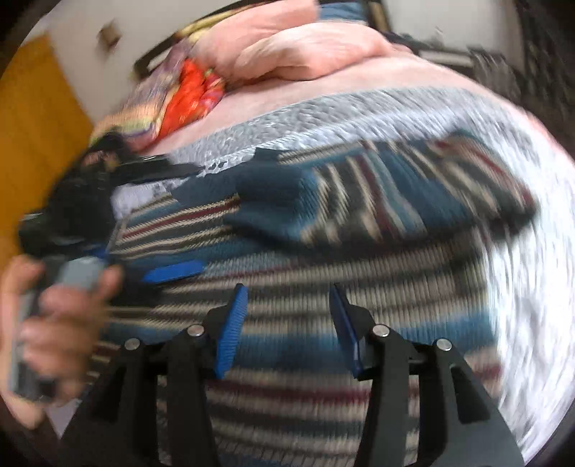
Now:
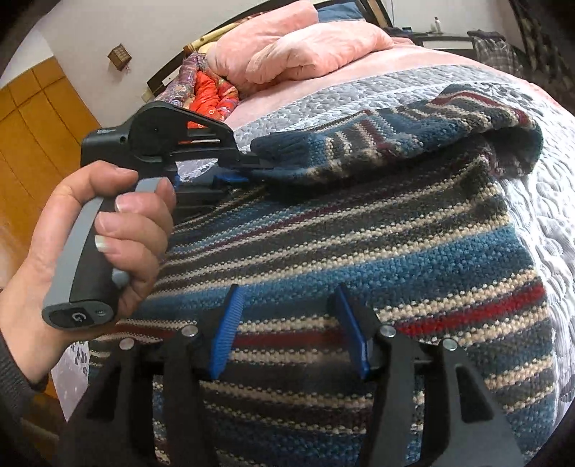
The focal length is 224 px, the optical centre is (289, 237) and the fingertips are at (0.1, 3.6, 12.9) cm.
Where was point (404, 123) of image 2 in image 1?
[406, 176]
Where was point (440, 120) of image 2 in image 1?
[447, 195]
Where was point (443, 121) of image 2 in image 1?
[451, 198]
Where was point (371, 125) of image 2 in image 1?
[369, 170]
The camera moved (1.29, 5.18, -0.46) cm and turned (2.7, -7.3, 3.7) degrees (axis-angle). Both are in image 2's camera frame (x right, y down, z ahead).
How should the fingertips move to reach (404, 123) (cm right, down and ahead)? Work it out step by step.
Same point in image 1: (406, 176)
Lens distortion: too large to triangulate
Depth ~ 17.0 cm
Right of the camera ~ 10.8 cm
Down from the camera ~ -10.8 cm
From the fingertips = (right, down, depth) - fingertips = (10.8, -10.8, 17.0) - (0.1, 3.6, 12.9) = (10.7, -14.4, 4.1) cm
Between the fingers? no
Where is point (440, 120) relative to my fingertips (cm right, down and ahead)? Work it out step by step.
Same point in image 1: (447, 195)
Lens distortion: too large to triangulate
Depth ~ 13.7 cm
Right of the camera ~ 12.7 cm
Down from the camera ~ -9.9 cm
From the fingertips = (right, down, depth) - fingertips = (12.7, -9.9, 13.7) - (0.1, 3.6, 12.9) = (12.6, -13.5, 0.8) cm
Between the fingers? no
